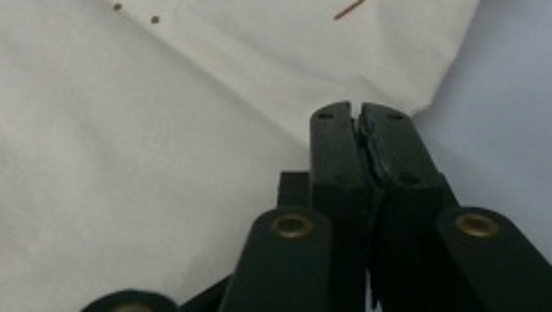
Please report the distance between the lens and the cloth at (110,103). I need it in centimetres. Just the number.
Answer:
11.6
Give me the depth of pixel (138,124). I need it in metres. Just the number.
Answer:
0.113
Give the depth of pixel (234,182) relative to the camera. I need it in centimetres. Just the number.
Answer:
10.4
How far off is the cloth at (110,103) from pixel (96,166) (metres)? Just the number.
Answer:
0.016
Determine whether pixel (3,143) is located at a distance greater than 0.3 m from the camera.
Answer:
no
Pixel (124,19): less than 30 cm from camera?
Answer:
yes
